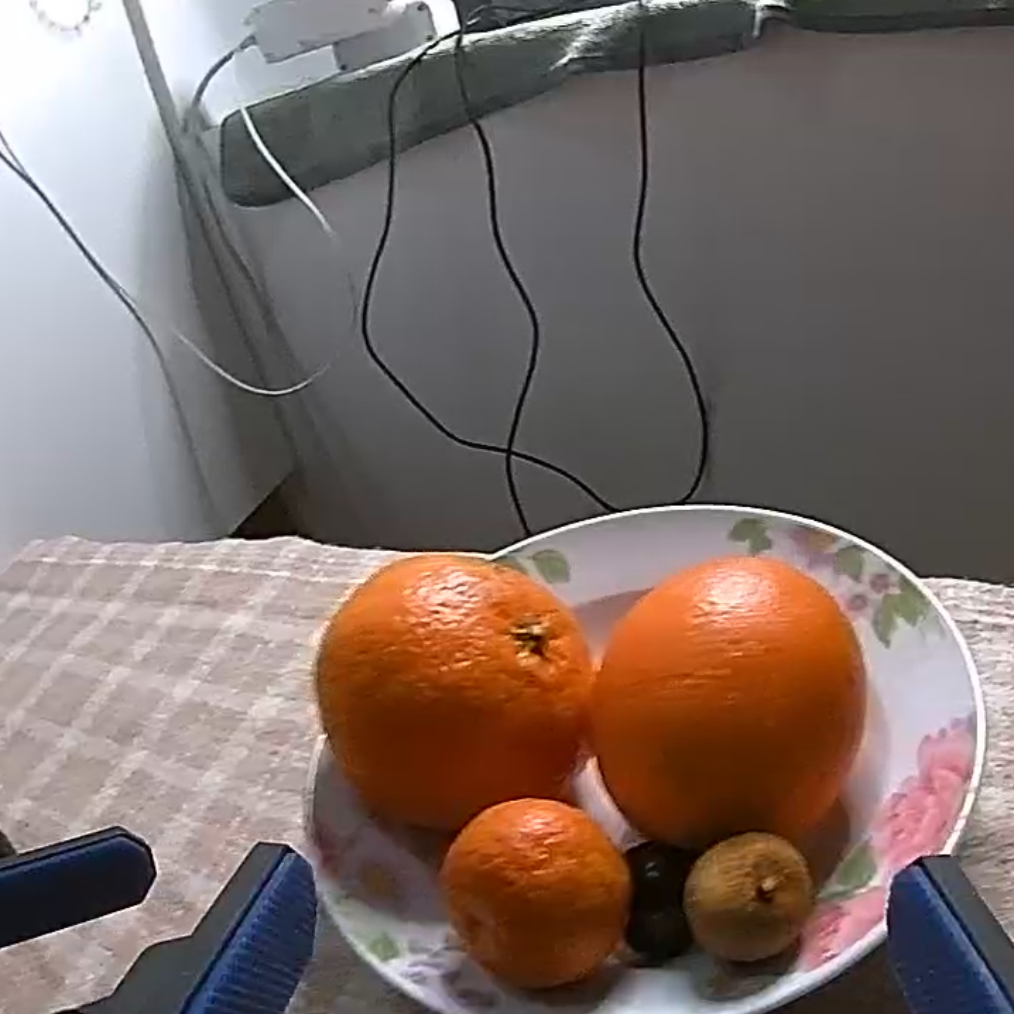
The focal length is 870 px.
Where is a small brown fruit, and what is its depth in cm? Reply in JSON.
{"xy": [747, 896], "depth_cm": 16.2}
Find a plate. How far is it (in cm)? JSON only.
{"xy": [941, 644], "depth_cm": 21.6}
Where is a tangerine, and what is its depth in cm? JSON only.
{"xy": [535, 891], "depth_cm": 16.4}
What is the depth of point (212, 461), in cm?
66.9
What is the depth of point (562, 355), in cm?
57.6
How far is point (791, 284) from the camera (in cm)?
50.1
